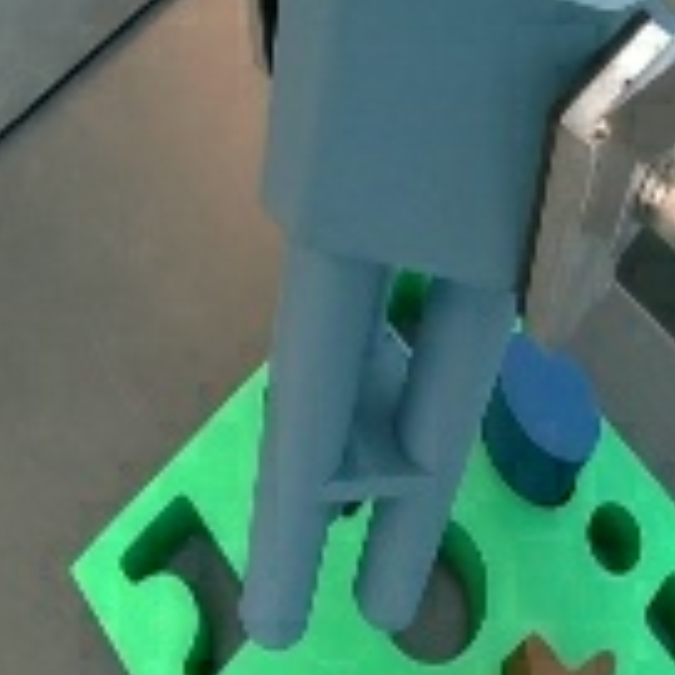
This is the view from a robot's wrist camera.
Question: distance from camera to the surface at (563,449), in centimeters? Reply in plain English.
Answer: The camera depth at the surface at (563,449) is 33.3 cm.

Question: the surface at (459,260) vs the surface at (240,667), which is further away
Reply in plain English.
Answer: Of the surface at (459,260) and the surface at (240,667), the more distant from the viewpoint is the surface at (240,667).

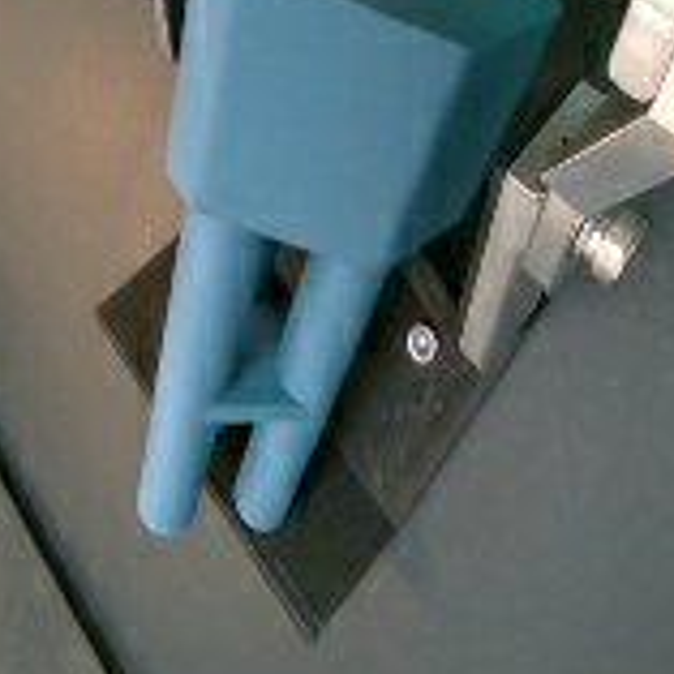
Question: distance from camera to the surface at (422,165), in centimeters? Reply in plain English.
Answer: The camera depth at the surface at (422,165) is 13.4 cm.

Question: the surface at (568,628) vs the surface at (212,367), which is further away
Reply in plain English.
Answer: Of the surface at (568,628) and the surface at (212,367), the more distant from the viewpoint is the surface at (568,628).

